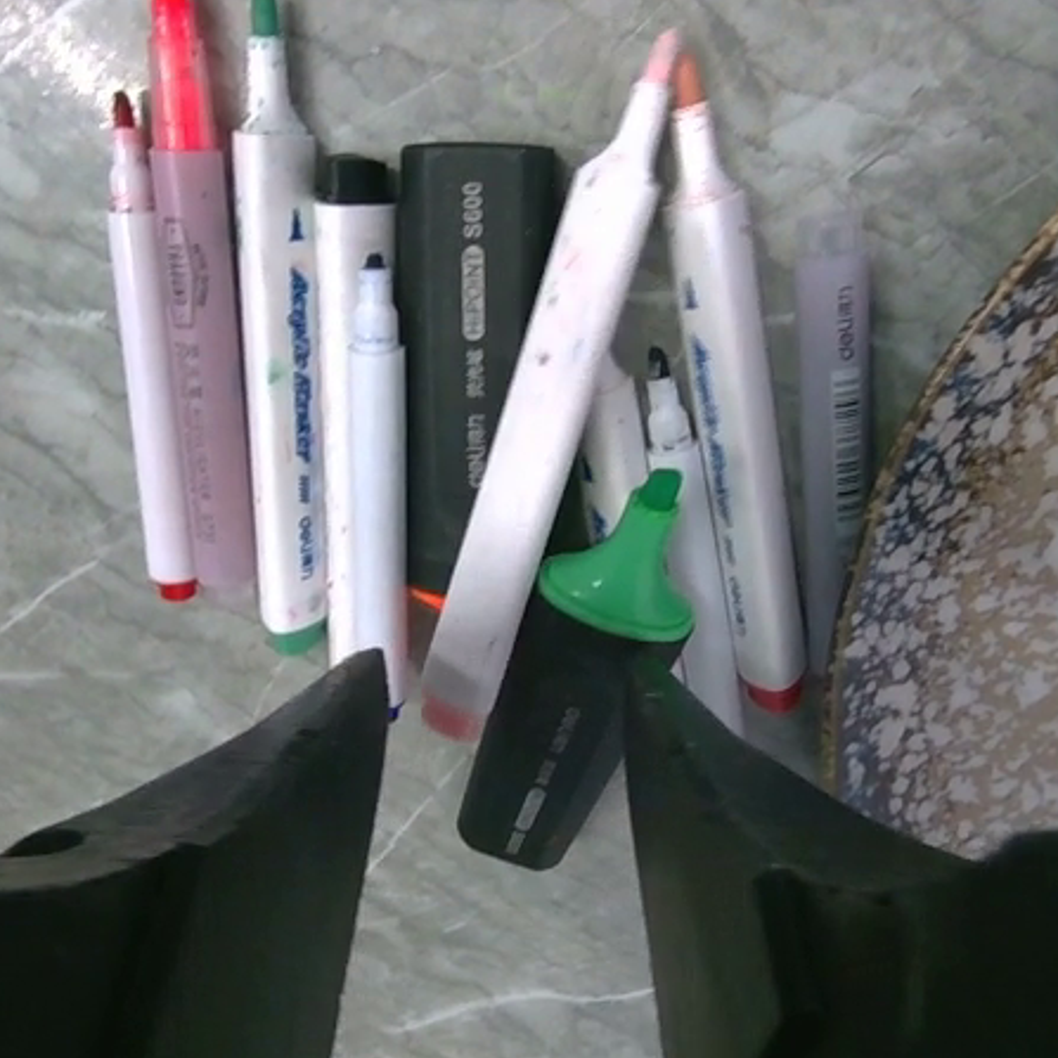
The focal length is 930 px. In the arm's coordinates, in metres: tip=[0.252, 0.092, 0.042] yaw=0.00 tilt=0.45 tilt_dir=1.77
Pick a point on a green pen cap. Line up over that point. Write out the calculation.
Green pen cap: pixel (614, 588)
Where the gripper would land: (506, 653)
Gap right in the picture ≈ 0.017 m
Gap up in the picture ≈ 0.015 m
Picture right, in the arm's axes = (cos(yaw), sin(yaw)) = (cos(0.00), sin(0.00)) = (1.000, 0.000)
Picture up, in the arm's axes = (-sin(yaw), cos(yaw)) = (0.000, 1.000)
Move = gap right × picture right + gap up × picture up = 0.017 × (1.000, 0.000) + 0.015 × (0.000, 1.000) = (0.017, 0.015) m
Goal = tip + move = (0.252, 0.092) + (0.017, 0.015) = (0.269, 0.107) m
Distance to move = √(0.017² + 0.015²) = 0.023 m
Lined up to begin with (within 0.02 m)? 0.023 ≥ 0.02, so no
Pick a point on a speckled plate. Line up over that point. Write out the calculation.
Speckled plate: pixel (1054, 635)
Where the gripper would land: (506, 653)
Gap right in the picture ≈ 0.095 m
Gap up in the picture ≈ -0.002 m
Picture right, in the arm's axes = (cos(yaw), sin(yaw)) = (cos(0.00), sin(0.00)) = (1.000, 0.000)
Picture up, in the arm's axes = (-sin(yaw), cos(yaw)) = (0.000, 1.000)
Move = gap right × picture right + gap up × picture up = 0.095 × (1.000, 0.000) + (-0.002) × (0.000, 1.000) = (0.095, -0.002) m
Goal = tip + move = (0.252, 0.092) + (0.095, -0.002) = (0.347, 0.090) m
Distance to move = √(0.095² + (-0.002)²) = 0.095 m
Lined up to begin with (within 0.02 m)? 0.095 ≥ 0.02, so no
